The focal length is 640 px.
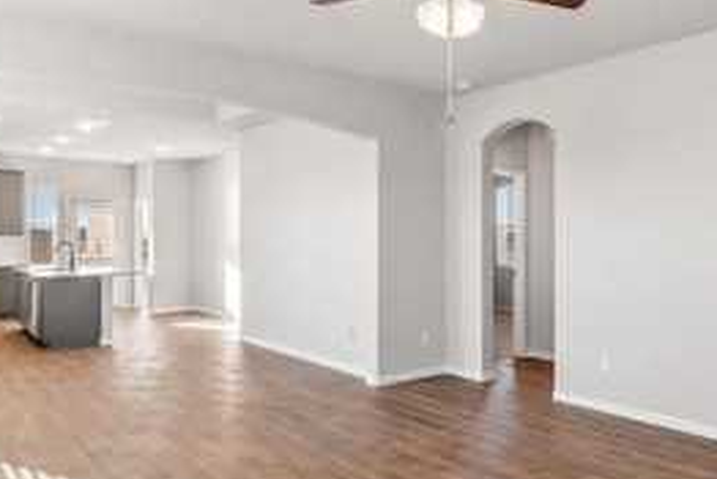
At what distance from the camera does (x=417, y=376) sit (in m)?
6.17

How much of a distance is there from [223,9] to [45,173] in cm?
901

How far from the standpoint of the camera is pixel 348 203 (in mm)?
6530

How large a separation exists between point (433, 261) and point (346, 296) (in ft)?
3.18

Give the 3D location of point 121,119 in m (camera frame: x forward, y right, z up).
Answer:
(8.32, -2.64, 1.44)

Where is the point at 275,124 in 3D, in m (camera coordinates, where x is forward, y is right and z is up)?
(7.86, -0.86, 1.35)

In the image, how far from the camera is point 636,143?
14.8 ft

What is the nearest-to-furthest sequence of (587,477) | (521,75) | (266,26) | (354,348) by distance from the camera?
(587,477)
(266,26)
(521,75)
(354,348)

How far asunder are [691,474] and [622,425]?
3.19 feet

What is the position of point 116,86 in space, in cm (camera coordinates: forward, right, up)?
(478, -155, 105)

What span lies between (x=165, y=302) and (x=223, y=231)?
5.73ft

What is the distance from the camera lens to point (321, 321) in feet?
23.2

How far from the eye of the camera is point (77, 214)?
12.5 metres

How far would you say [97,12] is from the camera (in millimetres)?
4322

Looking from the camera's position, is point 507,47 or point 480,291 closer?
point 507,47

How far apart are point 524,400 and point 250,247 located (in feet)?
14.4

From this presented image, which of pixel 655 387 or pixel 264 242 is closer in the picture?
pixel 655 387

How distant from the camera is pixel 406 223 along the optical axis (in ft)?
20.0

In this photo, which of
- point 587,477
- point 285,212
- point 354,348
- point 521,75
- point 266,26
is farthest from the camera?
point 285,212

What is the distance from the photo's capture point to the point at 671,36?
163 inches

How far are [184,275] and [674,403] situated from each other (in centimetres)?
942

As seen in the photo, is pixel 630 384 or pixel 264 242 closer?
pixel 630 384

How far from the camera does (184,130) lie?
8767 mm
